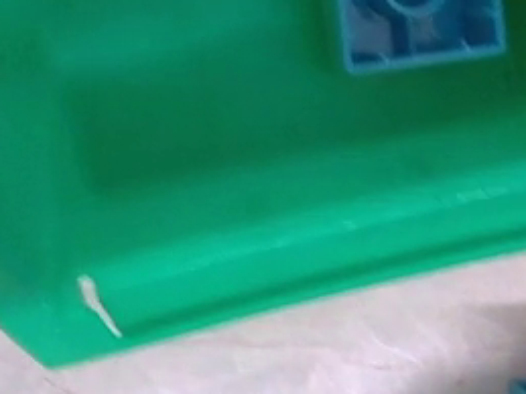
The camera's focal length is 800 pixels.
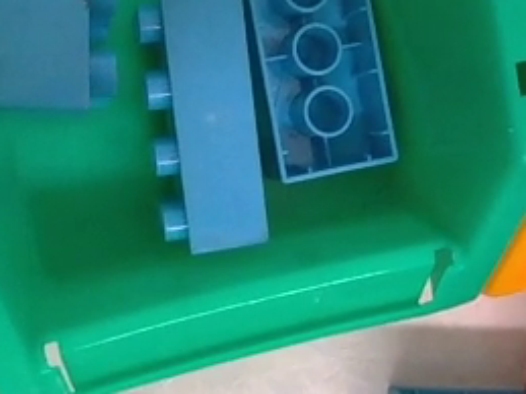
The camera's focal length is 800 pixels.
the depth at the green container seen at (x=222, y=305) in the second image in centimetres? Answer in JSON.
{"result_cm": 18.0}

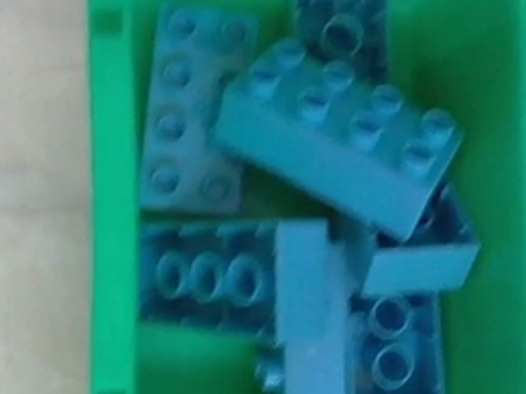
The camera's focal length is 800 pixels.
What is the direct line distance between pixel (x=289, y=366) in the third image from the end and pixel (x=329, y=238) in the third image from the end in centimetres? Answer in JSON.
{"result_cm": 5.9}

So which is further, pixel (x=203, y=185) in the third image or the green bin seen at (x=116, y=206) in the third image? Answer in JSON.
{"result": "pixel (x=203, y=185) in the third image"}

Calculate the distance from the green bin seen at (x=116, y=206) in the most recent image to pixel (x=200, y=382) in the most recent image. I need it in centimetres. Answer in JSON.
{"result_cm": 9.8}

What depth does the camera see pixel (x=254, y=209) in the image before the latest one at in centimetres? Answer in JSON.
{"result_cm": 19.0}

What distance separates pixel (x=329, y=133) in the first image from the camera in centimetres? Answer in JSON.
{"result_cm": 17.4}

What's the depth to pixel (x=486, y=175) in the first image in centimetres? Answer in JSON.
{"result_cm": 13.7}

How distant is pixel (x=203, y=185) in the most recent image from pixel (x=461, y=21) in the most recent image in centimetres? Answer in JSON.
{"result_cm": 9.2}

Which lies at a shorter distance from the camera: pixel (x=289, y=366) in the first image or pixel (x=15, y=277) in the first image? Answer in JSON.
{"result": "pixel (x=15, y=277) in the first image"}

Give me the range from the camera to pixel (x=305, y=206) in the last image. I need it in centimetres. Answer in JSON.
{"result_cm": 26.1}

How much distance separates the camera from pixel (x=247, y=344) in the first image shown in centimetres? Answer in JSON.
{"result_cm": 18.4}

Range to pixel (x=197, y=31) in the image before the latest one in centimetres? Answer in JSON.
{"result_cm": 18.4}

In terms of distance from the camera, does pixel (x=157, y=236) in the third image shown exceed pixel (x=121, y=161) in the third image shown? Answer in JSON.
{"result": true}

